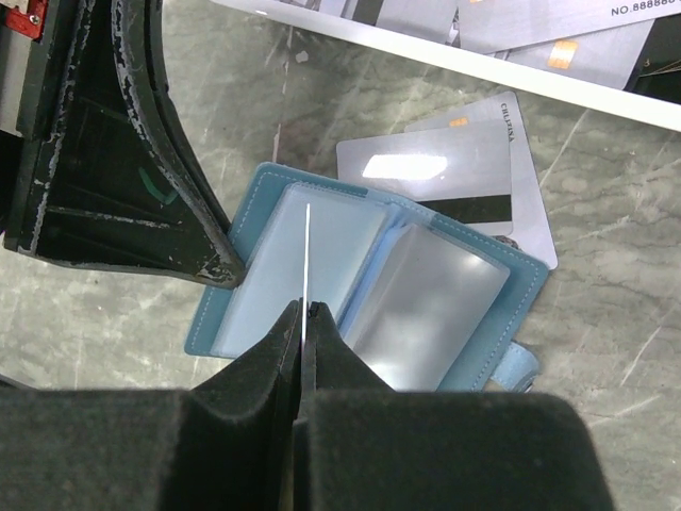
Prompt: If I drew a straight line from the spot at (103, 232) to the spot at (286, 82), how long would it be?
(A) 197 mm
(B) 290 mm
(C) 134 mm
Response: C

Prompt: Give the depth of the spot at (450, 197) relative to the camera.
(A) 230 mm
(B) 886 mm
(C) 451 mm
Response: A

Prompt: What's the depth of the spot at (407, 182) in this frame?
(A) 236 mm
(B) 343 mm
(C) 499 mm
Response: A

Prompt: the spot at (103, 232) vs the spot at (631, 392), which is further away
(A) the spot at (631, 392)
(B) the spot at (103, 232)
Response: A

